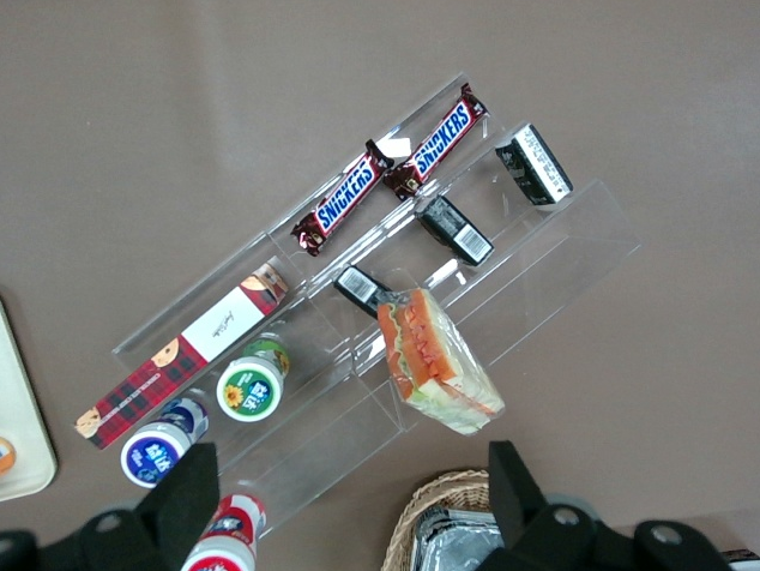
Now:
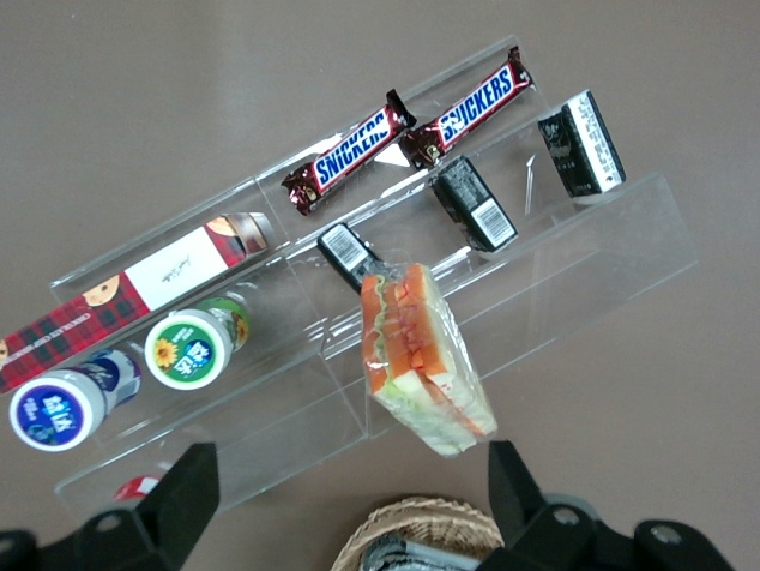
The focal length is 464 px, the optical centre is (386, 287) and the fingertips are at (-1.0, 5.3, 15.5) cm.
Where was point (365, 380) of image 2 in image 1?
[390, 382]
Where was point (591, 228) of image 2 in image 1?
[552, 231]
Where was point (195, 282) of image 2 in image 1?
[240, 332]
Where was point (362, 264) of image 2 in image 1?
[374, 295]
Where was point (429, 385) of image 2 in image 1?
[446, 387]
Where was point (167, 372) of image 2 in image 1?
[237, 410]
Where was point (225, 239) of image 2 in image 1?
[258, 293]
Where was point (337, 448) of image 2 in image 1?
[379, 444]
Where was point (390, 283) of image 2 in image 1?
[399, 308]
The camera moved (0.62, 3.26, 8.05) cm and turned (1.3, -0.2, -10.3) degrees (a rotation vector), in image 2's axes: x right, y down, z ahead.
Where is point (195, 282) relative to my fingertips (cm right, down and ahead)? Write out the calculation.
Same point in image 1: (240, 332)
Lens distortion: small
Without the rotation = (240, 332) rotated by (-1.3, 0.2, 10.3) degrees = (235, 316)
Parallax in x = 235 - 195 = 40 px
Pixels from centre = 235 - 386 = -151 px
Depth = (focal length × move right - pixels from centre × move ahead) / parallax = (464 × 0.62 - (-151) × 8.05) / 40 = (287.68 - (-1215.55)) / 40 = 1503.23 / 40 = 37.6 cm
Right of the camera = (x - centre x) × depth / focal length = (195 - 386) × 37.6 / 464 = -15.5 cm
Down from the camera = (y - centre y) × depth / focal length = (282 - 287) × 37.6 / 464 = -0.4 cm
From the fingertips = (right, down, depth) - fingertips = (-15.5, -0.4, 37.6) - (-1.0, 5.3, 15.5) = (-14.5, -5.7, 22.1) cm
Would closing now pinch that exact spot? no
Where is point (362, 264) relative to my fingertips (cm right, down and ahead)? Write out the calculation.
Same point in image 1: (374, 295)
Lens distortion: small
Without the rotation = (374, 295) rotated by (-1.3, 0.2, 10.3) degrees = (373, 303)
Parallax in y = 303 - 264 = 39 px
Pixels from centre = 303 - 287 = 16 px
Depth = (focal length × move down - pixels from centre × move ahead) / parallax = (464 × 3.26 - 16 × 8.05) / 39 = (1512.64 - 128.8) / 39 = 1383.84 / 39 = 35.5 cm
Right of the camera = (x - centre x) × depth / focal length = (362 - 386) × 35.5 / 464 = -1.8 cm
Down from the camera = (y - centre y) × depth / focal length = (264 - 287) × 35.5 / 464 = -1.8 cm
From the fingertips = (right, down, depth) - fingertips = (-1.8, -1.8, 35.5) - (-1.0, 5.3, 15.5) = (-0.8, -7.1, 20.0) cm
Would closing now pinch that exact spot? no
